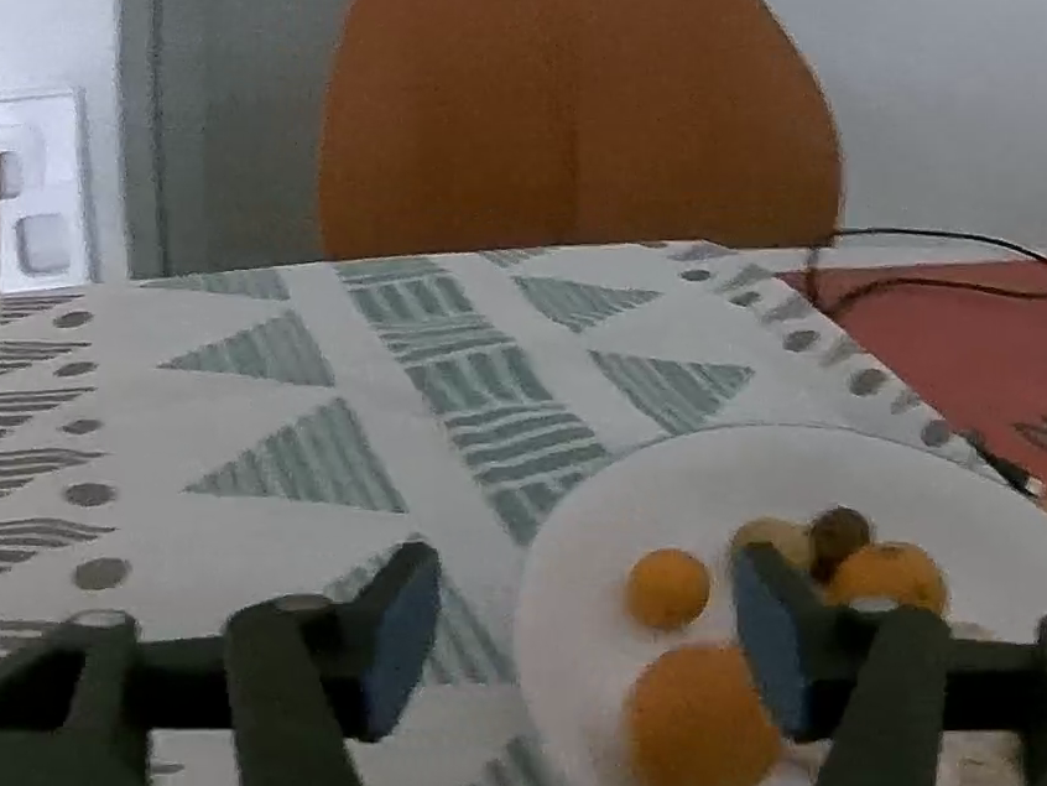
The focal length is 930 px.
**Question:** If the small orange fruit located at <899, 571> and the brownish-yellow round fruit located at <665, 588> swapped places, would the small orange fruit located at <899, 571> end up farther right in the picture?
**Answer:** no

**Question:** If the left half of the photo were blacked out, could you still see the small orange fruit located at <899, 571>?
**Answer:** yes

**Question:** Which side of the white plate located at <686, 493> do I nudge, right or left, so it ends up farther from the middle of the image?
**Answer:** left

